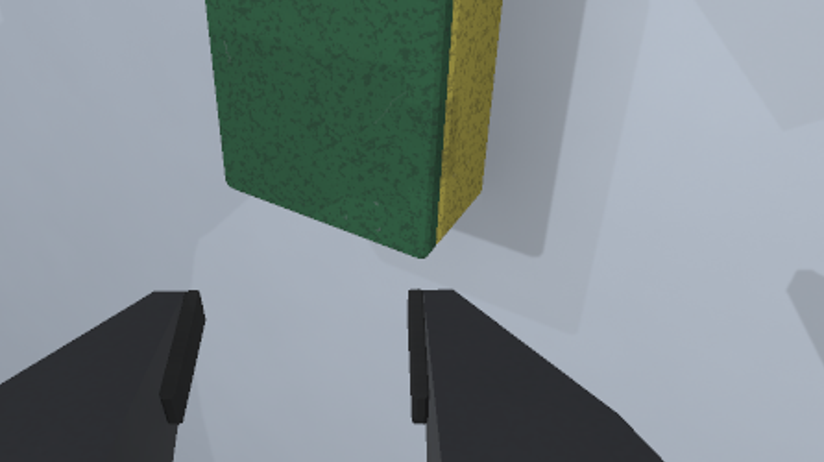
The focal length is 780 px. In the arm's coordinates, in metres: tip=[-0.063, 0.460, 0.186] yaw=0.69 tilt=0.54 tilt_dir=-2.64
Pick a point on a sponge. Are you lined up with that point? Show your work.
Sponge: pixel (355, 28)
Spot straight below the gripper: (584, 14)
Gap right in the picture ~ -0.041 m
Gap up in the picture ~ 0.001 m
Picture right, in the arm's axes = (cos(yaw), sin(yaw)) = (cos(0.69), sin(0.69)) = (0.771, 0.637)
Picture up, in the arm's axes = (-sin(yaw), cos(yaw)) = (-0.637, 0.771)
Move = gap right * picture right + gap up * picture up = -0.041 * (0.771, 0.637) + 0.001 * (-0.637, 0.771) = (-0.032, -0.025) m
Target = tip + move = (-0.063, 0.460) + (-0.032, -0.025) = (-0.095, 0.435) m
Length of the move = sqrt((-0.032)**2 + (-0.025)**2) = 0.041 m
Lined up (within 0.02 m)? 0.041 >= 0.02, so no
